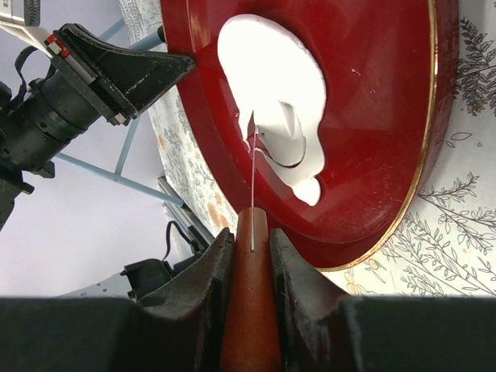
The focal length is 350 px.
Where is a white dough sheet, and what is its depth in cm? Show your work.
Location: (273, 75)
Edges: (256, 15), (311, 205)
Size in pixels = sqrt((311 - 256)^2 + (205 - 15)^2) = 198 px
Real size: about 13.7 cm
Distance from the camera = focal length * real size / size in pixels = 350 * 13.7 / 198 = 24.2 cm
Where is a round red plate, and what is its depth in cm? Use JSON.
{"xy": [381, 39], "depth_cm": 16.3}
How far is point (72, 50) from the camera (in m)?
0.31
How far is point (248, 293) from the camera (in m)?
0.10
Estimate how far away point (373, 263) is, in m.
0.23
